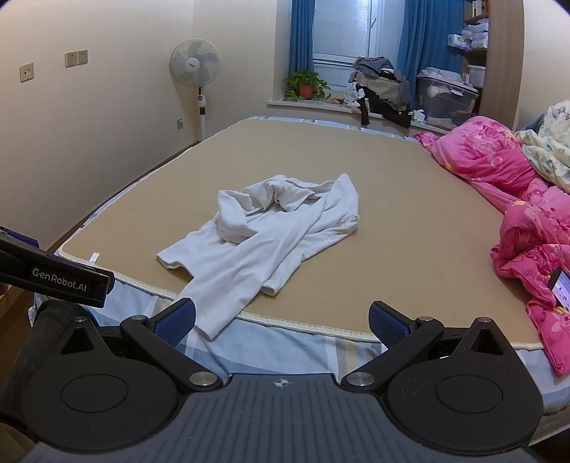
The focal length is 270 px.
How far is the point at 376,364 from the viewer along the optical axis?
6.3 centimetres

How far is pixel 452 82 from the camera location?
1.54 metres

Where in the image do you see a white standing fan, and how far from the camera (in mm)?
(195,68), 1643 mm

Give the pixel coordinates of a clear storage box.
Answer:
[445,103]

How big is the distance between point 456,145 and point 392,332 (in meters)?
1.34

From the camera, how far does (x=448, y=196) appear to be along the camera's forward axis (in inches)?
32.66

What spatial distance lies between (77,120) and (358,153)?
1.57 metres

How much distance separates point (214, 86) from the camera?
1.98 metres

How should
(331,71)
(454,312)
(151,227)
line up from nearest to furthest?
(454,312) → (151,227) → (331,71)

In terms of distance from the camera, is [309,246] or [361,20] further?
[361,20]

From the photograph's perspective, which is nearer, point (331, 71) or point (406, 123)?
point (406, 123)

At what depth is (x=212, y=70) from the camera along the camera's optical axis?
170.4 centimetres

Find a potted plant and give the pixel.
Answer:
(305, 86)

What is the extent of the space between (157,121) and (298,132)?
119.9 centimetres

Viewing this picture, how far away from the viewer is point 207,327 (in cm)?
37.0

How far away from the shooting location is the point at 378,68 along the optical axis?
1828mm

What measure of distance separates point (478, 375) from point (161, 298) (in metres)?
0.46

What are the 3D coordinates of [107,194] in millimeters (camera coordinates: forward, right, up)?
(1448, -1178, 319)

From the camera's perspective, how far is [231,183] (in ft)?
2.54

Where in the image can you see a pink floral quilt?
(516, 199)

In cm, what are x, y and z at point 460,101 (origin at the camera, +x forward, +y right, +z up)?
(158.9, 145.0, 115.8)
